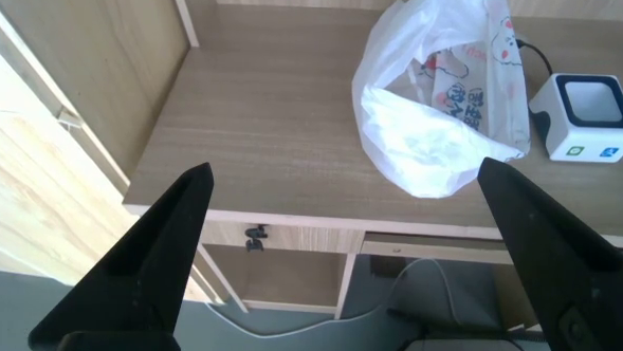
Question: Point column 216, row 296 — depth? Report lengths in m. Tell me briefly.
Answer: From the lens, point column 216, row 296 is about 1.004 m away.

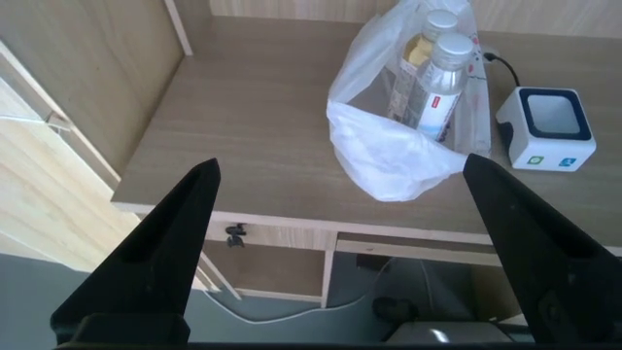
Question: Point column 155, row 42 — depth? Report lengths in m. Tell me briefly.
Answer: From the lens, point column 155, row 42 is about 0.552 m away.

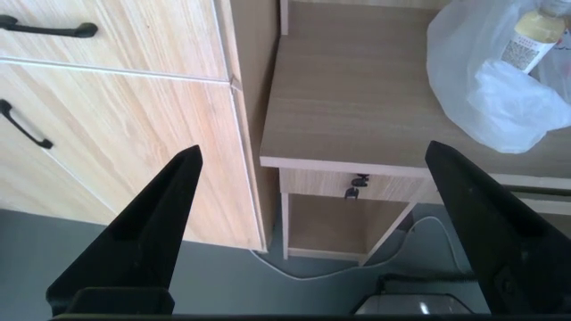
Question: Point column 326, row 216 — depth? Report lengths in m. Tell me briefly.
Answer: From the lens, point column 326, row 216 is about 1.065 m away.

